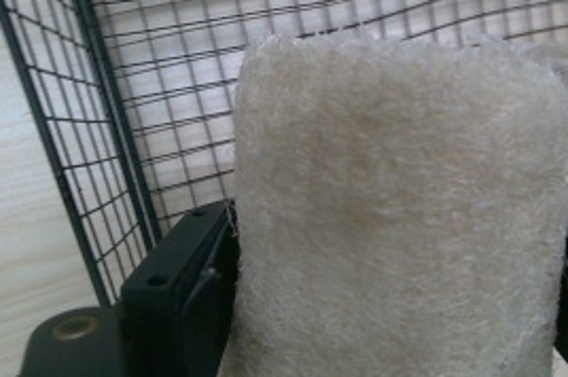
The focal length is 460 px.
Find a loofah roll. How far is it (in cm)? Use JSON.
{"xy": [403, 136], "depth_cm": 6.8}
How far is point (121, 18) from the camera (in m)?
0.187
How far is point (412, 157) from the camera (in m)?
0.069
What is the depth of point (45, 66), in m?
0.183
